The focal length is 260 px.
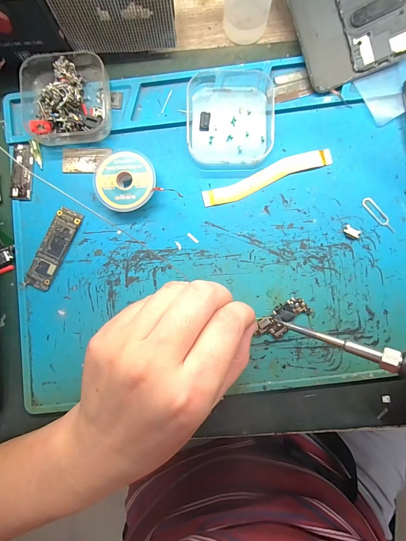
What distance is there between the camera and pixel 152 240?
0.202 m

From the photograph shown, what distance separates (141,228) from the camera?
20.3cm

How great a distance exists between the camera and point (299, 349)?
0.636 ft

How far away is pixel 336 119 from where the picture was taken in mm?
203

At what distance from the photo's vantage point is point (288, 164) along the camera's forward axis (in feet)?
0.664

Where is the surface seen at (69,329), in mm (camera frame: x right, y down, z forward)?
(-101, 45, 199)

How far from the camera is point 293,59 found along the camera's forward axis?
0.662 feet

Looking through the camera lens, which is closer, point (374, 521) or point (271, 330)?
point (271, 330)

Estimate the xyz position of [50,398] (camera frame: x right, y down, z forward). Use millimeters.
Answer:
(-113, 95, 196)

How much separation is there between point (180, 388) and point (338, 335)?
0.431 ft

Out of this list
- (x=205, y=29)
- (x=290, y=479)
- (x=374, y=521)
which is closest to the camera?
(x=205, y=29)

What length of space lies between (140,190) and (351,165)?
0.531 ft

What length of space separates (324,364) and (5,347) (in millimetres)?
240

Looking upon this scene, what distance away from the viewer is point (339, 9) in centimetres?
19.3

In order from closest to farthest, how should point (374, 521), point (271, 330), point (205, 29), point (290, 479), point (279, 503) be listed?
point (271, 330) < point (205, 29) < point (279, 503) < point (290, 479) < point (374, 521)

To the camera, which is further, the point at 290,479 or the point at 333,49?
the point at 290,479

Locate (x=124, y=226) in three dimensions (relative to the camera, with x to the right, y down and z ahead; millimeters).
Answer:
(-61, -34, 203)

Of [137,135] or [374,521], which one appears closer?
[137,135]

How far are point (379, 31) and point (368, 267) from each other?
0.171 metres

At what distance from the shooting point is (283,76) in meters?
0.206

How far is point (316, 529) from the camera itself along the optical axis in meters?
0.258

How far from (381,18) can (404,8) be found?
1.5cm
